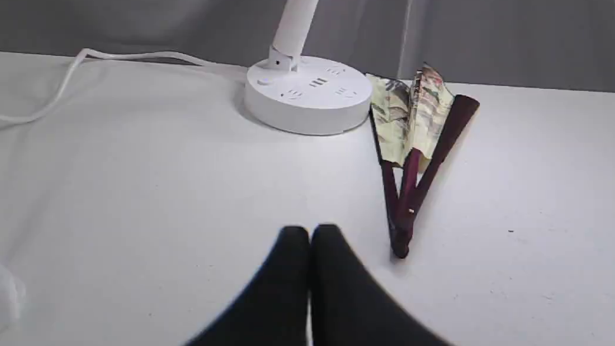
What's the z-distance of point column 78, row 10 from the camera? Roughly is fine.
76 centimeters
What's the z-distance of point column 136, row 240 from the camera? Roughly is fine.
39 centimeters
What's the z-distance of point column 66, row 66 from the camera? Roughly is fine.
63 centimeters
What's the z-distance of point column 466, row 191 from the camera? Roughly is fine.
49 centimeters
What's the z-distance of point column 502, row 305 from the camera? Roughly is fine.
37 centimeters
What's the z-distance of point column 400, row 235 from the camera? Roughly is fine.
41 centimeters
